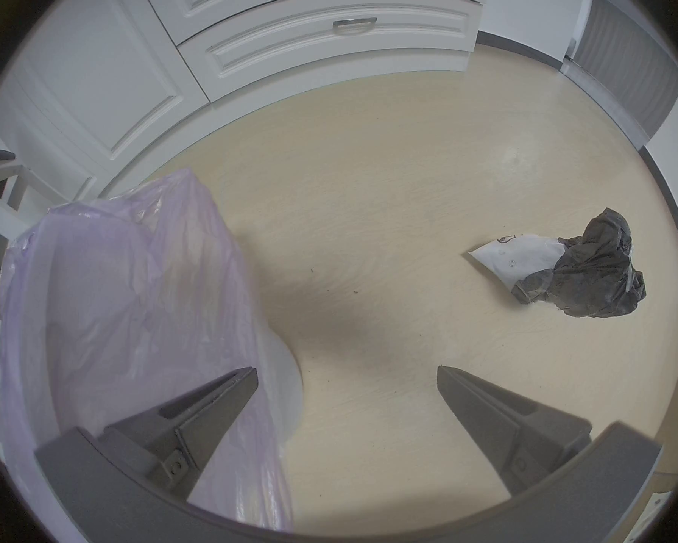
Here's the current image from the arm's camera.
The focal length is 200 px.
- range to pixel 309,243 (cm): 27
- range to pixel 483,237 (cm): 24
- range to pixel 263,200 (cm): 31
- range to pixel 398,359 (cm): 21
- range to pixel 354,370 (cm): 22
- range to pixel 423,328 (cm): 22
